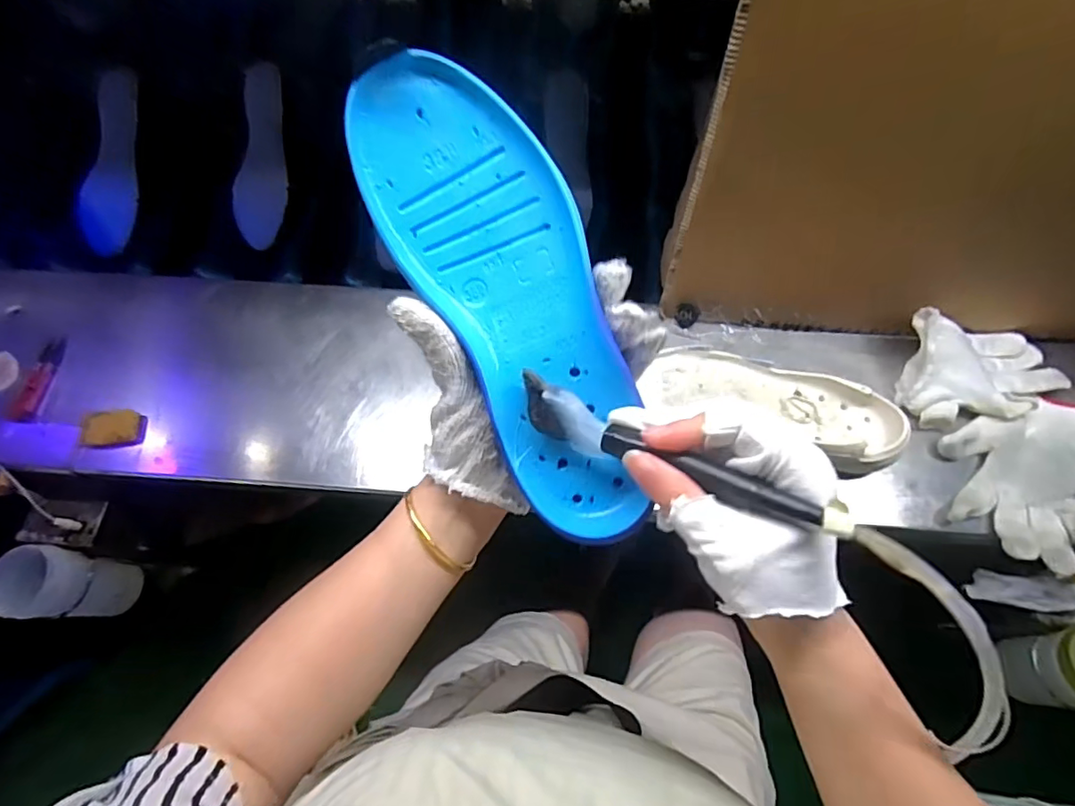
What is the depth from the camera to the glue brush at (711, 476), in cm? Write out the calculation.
Edges: (525, 393), (863, 541)
Real span parallel to the image plane: about 17.4 cm
Span in pixels = sqrt((863 - 525)^2 + (541 - 393)^2) = 369 px
Focal length: about 550 px
Depth = focal length * real span / span in pixels = 550 * 17.4 / 369 = 25.9 cm
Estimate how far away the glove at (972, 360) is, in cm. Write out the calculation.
Edges: (895, 383), (1070, 383)
Real span parallel to the image plane: about 17.4 cm
Span in pixels = 1070 - 895 = 175 px
Depth = focal length * real span / span in pixels = 550 * 17.4 / 175 = 54.7 cm
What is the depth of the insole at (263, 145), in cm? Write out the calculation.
Edges: (260, 63), (260, 250)
Real span parallel to the image plane: about 24.1 cm
Span in pixels = 250 - 63 = 187 px
Depth = focal length * real span / span in pixels = 550 * 24.1 / 187 = 70.9 cm
